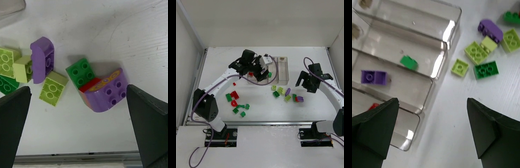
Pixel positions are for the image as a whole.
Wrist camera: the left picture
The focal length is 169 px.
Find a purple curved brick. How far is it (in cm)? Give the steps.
Position in the image: (42, 59)
Edge pixels: (41, 37), (44, 79)
Size in pixels = √((44 - 41)² + (79 - 37)²) = 42 px
Actual size ≈ 6.0 cm
Distance from the camera = focal length · actual size / size in pixels = 169 · 6.0 / 42 = 24.1 cm
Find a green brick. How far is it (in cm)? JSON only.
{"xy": [81, 72], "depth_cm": 23.4}
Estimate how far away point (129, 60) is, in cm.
22.9
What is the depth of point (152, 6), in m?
0.192
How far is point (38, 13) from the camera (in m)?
0.230
